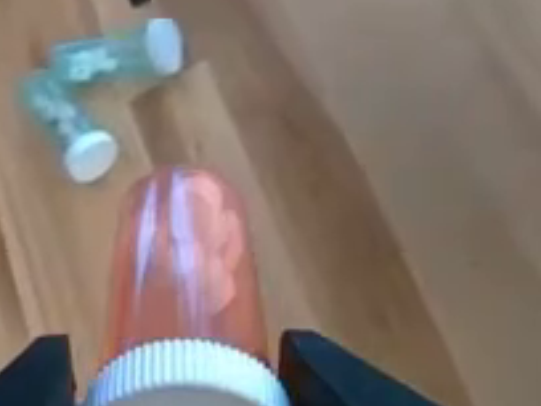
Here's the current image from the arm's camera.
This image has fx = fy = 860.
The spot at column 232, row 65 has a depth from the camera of 41.5 cm.
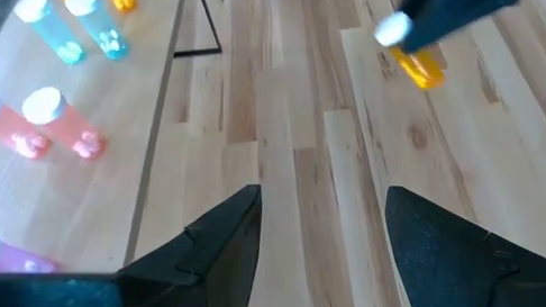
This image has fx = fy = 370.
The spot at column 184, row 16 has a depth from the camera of 60.6 cm.
